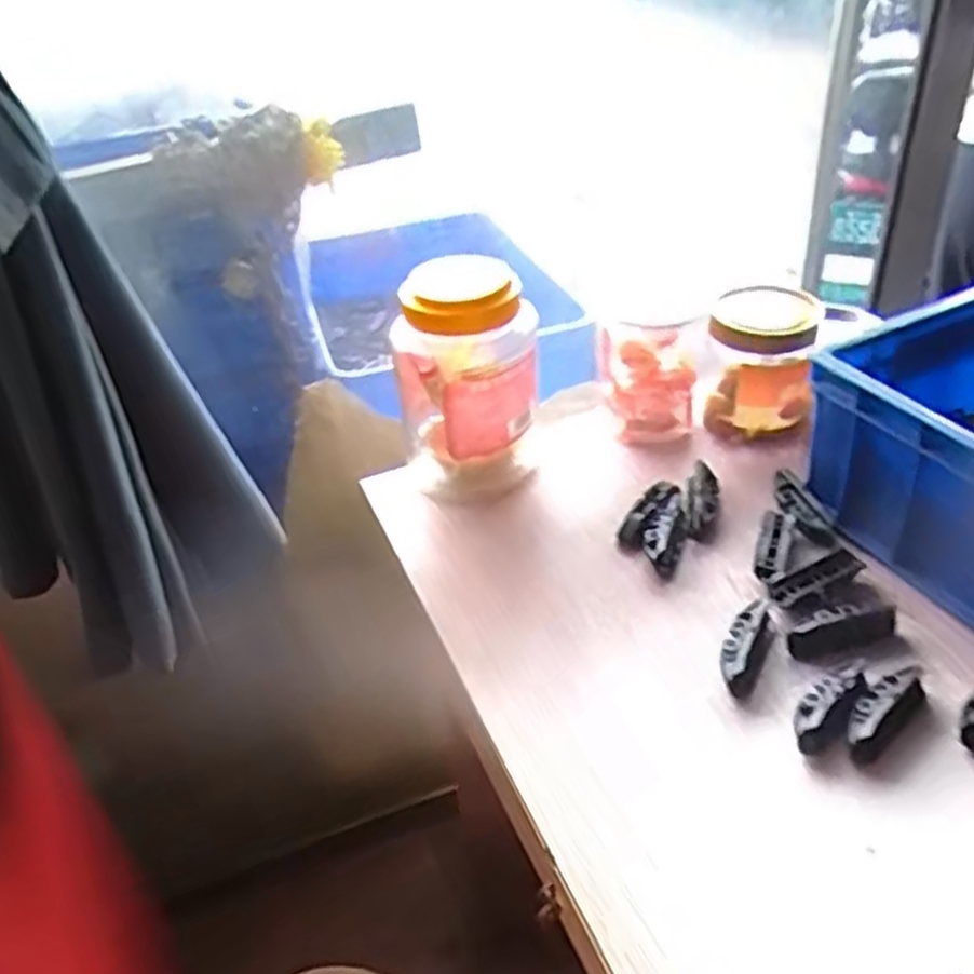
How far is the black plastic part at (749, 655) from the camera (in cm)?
51.7
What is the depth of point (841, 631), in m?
0.52
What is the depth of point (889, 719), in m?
0.46
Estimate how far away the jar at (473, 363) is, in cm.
65.8
